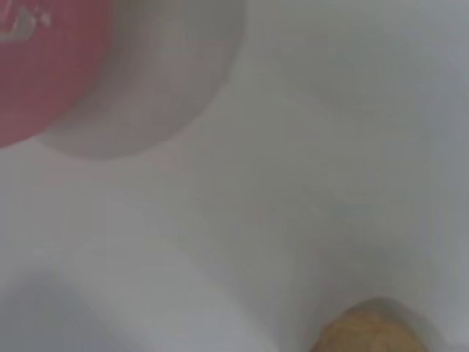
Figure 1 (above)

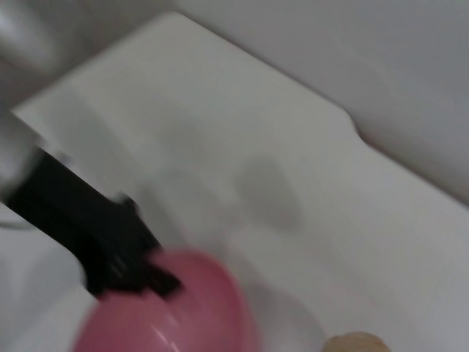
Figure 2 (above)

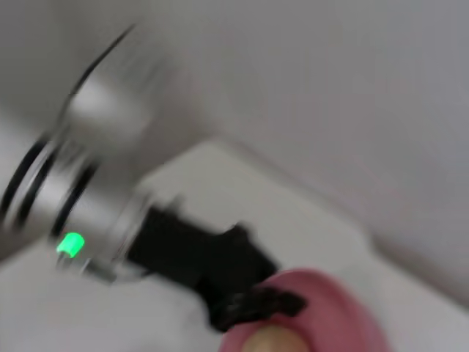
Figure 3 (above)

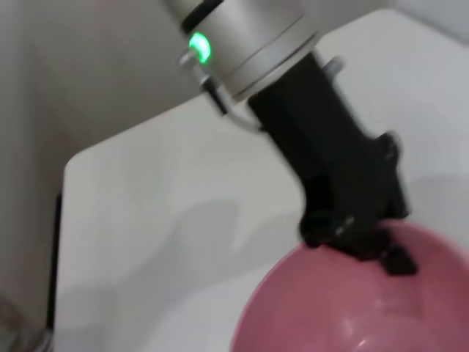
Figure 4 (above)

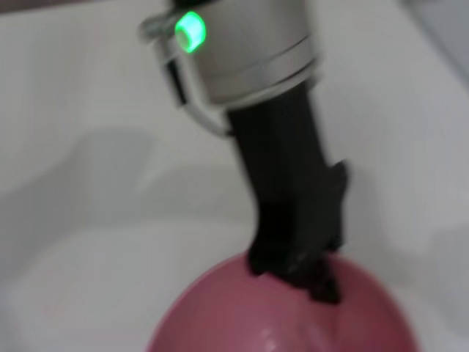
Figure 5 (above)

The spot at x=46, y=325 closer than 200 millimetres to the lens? nope
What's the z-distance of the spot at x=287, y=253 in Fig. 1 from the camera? about 204 millimetres
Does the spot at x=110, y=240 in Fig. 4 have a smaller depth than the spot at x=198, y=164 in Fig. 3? yep
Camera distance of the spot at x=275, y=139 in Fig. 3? about 594 millimetres
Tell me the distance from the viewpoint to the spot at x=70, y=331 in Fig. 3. about 566 millimetres
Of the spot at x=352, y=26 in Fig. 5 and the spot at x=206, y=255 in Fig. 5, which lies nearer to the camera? the spot at x=206, y=255 in Fig. 5
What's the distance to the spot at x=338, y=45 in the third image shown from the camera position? about 407 millimetres
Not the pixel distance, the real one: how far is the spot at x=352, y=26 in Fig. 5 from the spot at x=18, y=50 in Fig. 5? about 418 millimetres
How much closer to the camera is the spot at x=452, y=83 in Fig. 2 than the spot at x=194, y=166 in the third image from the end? 395 millimetres
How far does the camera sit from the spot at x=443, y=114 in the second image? about 405 millimetres
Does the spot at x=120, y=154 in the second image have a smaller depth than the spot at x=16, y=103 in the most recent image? nope
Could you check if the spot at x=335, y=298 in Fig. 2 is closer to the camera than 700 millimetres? yep
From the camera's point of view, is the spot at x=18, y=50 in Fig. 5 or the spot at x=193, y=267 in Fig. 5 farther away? the spot at x=18, y=50 in Fig. 5
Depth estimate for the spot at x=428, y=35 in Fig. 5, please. about 550 millimetres
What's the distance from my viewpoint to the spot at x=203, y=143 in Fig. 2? about 557 millimetres
